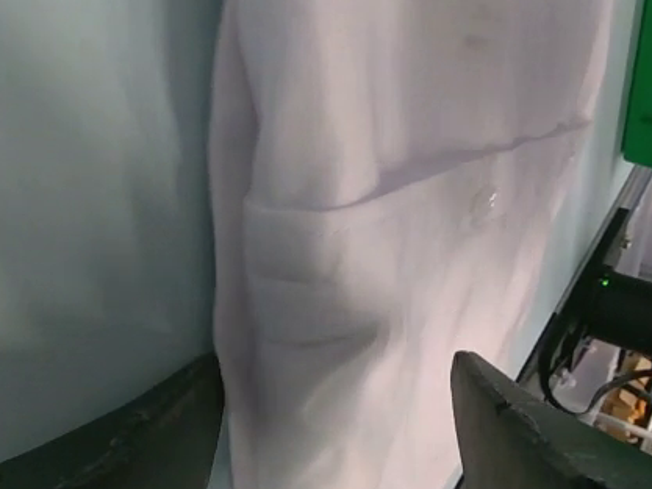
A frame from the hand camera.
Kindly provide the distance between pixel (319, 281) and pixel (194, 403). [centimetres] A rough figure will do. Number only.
4
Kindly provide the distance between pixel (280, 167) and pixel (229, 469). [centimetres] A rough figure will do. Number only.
9
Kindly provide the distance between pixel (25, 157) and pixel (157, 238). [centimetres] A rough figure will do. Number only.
3
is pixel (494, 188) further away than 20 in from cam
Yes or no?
No
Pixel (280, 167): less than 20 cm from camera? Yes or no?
Yes
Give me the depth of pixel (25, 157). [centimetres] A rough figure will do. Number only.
10
